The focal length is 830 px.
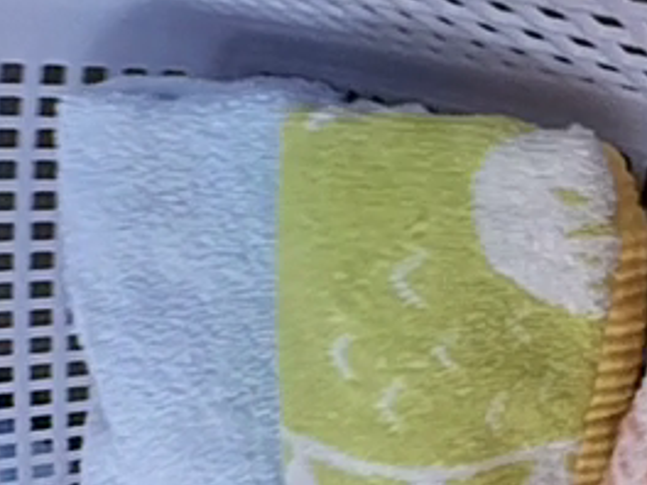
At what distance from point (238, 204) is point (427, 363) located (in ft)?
0.225

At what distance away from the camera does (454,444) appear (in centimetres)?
16.8

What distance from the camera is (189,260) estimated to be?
0.702 ft

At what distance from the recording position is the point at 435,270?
16.1 cm

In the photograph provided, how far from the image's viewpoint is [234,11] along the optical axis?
226 mm

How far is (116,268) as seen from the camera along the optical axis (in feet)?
0.727

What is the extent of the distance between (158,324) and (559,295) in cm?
10.6

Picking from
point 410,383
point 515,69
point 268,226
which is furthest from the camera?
point 268,226

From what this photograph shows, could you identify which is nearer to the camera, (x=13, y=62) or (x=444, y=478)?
(x=444, y=478)

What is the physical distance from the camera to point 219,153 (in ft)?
0.676

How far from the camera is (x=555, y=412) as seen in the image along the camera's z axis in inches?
6.99

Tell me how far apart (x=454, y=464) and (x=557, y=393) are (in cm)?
2.8

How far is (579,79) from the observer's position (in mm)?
172

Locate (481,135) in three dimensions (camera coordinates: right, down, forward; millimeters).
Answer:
(30, -20, 156)

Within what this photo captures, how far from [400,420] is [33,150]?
15.2cm

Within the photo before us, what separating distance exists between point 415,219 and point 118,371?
11.0cm

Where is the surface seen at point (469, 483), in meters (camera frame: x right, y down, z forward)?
(0.031, 0.052, 0.171)

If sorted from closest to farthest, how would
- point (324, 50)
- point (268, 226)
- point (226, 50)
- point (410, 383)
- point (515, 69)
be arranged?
point (410, 383)
point (515, 69)
point (268, 226)
point (324, 50)
point (226, 50)

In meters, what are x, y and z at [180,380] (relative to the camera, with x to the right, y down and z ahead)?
(-0.038, 0.037, 0.216)

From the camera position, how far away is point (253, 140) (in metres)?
0.203

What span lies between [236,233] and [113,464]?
9.5 cm

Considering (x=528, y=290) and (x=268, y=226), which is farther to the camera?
(x=268, y=226)

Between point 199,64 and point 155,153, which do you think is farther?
point 199,64
